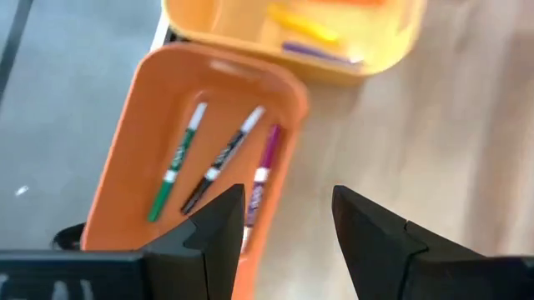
Q: A guess about which side of the green marker at (169, 178) the purple marker at (262, 171) is on turned out incorrect. Which side was guessed, left or right?
A: left
Q: Which appears later when sweeping across the photo from right to left, the purple marker at (262, 171) or the green marker at (169, 178)?
A: the green marker
